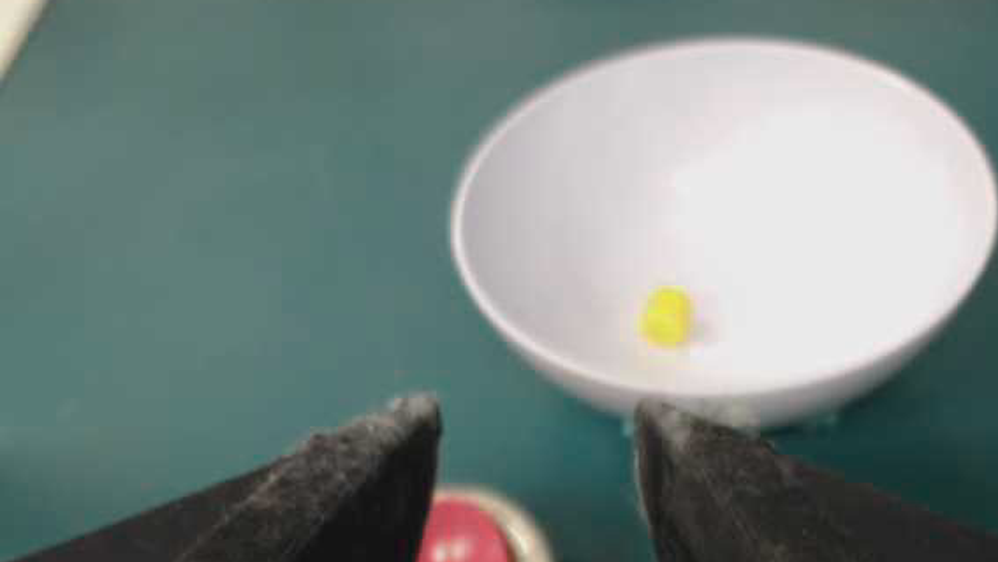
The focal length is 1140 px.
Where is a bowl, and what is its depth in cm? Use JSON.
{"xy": [726, 219], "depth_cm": 39.5}
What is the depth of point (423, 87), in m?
0.505
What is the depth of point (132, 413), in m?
0.385
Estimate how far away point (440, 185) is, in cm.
45.5
